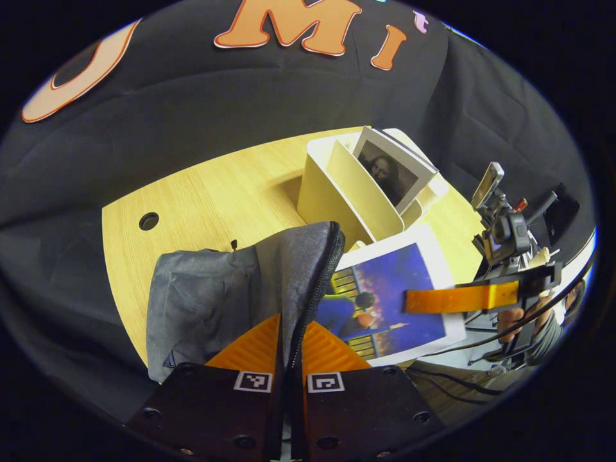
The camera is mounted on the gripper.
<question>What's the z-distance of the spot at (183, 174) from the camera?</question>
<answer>467 millimetres</answer>
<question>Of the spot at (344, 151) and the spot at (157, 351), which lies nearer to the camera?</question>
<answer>the spot at (157, 351)</answer>
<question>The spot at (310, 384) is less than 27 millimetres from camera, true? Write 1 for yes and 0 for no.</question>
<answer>0</answer>
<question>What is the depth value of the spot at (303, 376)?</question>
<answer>70 millimetres</answer>
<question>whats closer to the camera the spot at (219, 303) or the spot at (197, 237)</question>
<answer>the spot at (219, 303)</answer>
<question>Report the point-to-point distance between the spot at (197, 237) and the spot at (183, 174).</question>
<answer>235 millimetres</answer>
